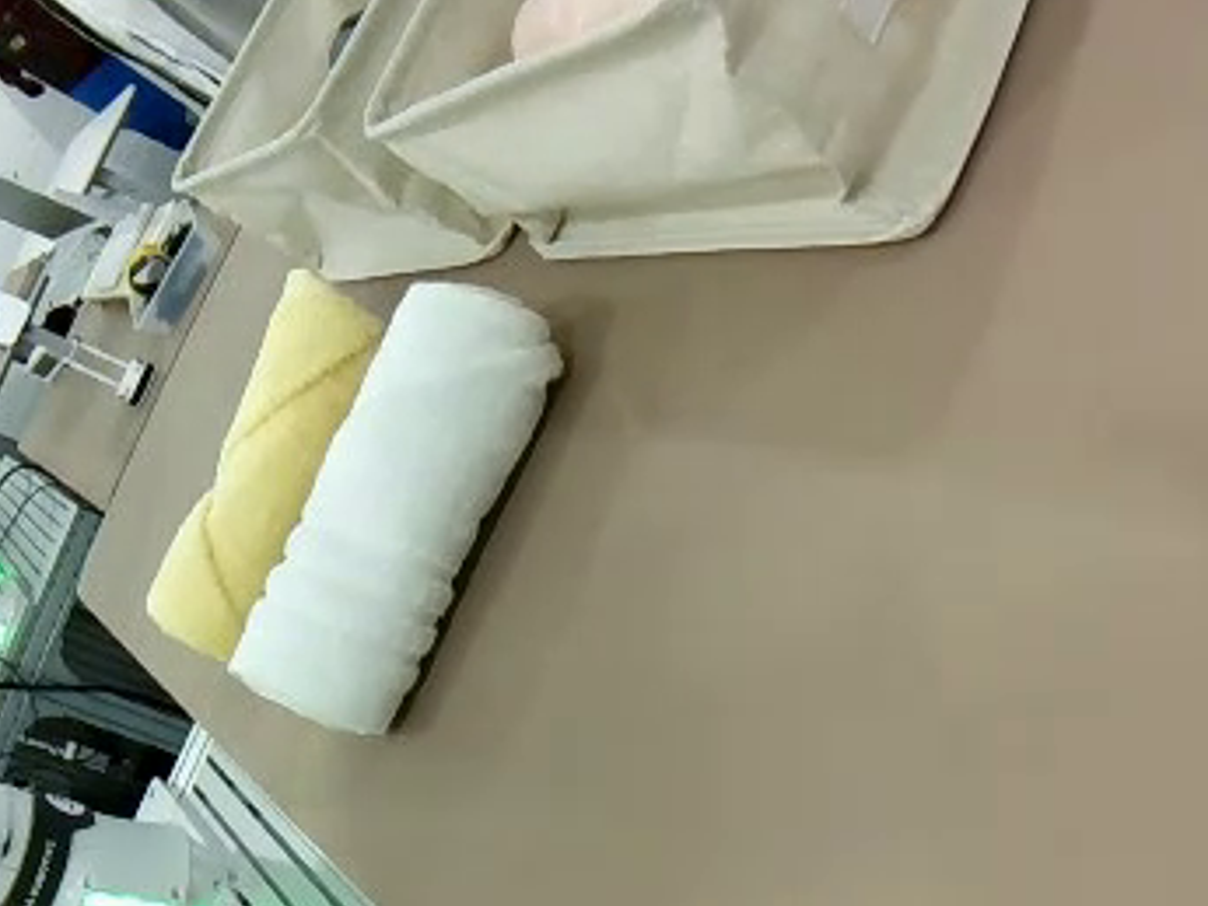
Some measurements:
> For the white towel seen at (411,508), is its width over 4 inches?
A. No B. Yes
A
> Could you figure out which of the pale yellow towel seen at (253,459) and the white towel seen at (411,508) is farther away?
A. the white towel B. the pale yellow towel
B
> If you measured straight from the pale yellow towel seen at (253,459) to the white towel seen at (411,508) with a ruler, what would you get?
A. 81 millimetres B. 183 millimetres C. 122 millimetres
B
